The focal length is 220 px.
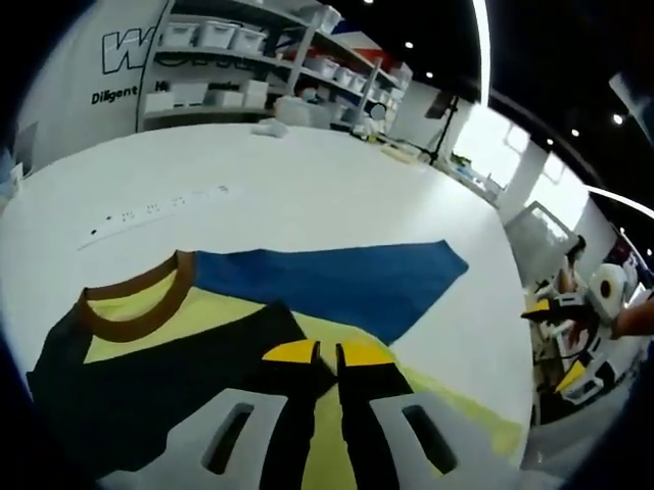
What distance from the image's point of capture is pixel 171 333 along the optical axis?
125mm

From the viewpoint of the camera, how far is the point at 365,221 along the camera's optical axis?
37.6cm

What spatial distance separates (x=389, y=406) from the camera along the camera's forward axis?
5.0cm

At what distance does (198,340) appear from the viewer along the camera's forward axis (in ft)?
0.43

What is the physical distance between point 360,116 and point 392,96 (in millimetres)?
1660

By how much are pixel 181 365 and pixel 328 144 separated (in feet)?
2.91

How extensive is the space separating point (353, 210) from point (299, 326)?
26.3 centimetres

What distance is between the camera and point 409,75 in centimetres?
375.2

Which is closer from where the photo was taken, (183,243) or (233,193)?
(183,243)

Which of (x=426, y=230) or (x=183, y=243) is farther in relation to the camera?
(x=426, y=230)

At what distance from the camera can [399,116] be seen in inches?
186.94

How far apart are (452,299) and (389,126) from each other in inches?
200.43

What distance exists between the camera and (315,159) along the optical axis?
0.59 meters

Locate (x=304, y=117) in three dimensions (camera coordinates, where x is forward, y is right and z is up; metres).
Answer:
(1.111, -0.158, 0.740)

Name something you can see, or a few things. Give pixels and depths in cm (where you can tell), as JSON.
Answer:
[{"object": "blue sleeve", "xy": [347, 281], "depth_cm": 24.1}, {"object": "white tabletop", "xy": [307, 184], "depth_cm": 42.9}, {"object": "black sleeve", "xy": [133, 388]}, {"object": "garment", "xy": [307, 306], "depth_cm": 19.4}, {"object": "brown ribbed collar", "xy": [138, 301]}]

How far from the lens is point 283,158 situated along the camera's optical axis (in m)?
0.52

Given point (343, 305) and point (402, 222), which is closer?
point (343, 305)

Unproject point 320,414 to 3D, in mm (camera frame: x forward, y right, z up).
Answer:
(120, -8, -123)
